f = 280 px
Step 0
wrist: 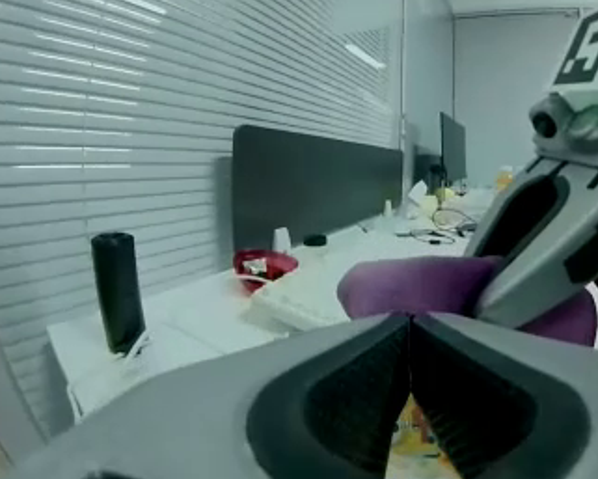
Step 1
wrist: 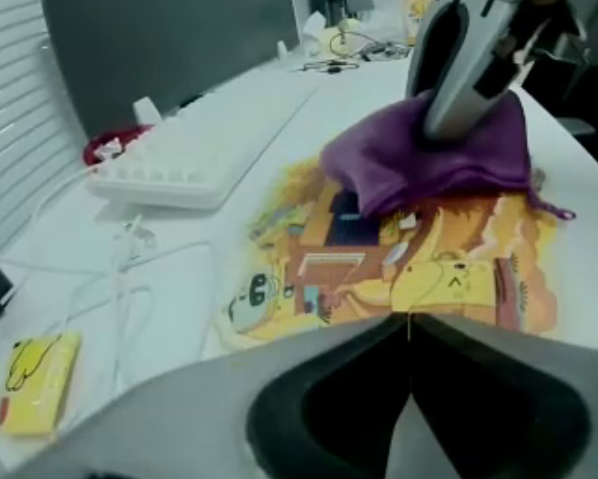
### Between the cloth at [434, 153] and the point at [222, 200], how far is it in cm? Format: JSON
{"result_cm": 16.5}

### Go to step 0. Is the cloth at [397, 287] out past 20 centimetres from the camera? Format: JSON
{"result": false}

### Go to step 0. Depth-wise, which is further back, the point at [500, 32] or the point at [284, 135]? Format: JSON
{"result": "point at [500, 32]"}

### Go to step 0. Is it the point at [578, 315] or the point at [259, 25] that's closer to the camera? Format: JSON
{"result": "point at [578, 315]"}

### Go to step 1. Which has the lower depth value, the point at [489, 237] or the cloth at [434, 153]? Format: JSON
{"result": "point at [489, 237]"}

